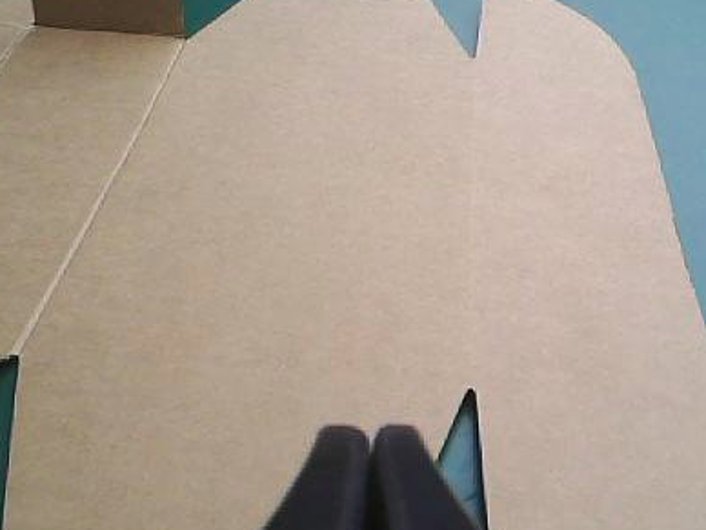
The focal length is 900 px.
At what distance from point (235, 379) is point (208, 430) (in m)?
0.026

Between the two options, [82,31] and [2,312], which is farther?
[82,31]

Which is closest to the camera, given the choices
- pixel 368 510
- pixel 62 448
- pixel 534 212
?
pixel 368 510

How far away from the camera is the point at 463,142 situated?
18.83 inches

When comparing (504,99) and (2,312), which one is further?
(504,99)

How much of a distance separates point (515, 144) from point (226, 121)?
156mm

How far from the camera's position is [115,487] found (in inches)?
12.25

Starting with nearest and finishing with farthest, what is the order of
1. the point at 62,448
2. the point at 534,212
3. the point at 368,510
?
the point at 368,510 → the point at 62,448 → the point at 534,212

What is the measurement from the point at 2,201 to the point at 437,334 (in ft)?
0.696

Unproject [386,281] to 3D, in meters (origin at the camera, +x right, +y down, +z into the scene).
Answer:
(0.015, 0.007, 0.395)

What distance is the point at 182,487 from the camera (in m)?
0.312

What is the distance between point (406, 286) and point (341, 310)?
0.108ft

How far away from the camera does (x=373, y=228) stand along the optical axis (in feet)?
1.383

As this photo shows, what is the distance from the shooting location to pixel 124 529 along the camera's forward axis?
0.300 meters

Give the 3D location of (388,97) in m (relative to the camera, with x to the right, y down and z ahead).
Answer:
(0.020, -0.095, 0.509)

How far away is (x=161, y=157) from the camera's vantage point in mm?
456

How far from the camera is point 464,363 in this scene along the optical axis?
36.0 centimetres

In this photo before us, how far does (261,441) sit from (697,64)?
381mm

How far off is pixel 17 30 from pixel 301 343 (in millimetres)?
307

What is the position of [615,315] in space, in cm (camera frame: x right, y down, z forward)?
(11.2, 2.2, 38.4)

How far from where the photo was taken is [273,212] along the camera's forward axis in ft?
1.406

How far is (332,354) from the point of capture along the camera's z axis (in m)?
0.360
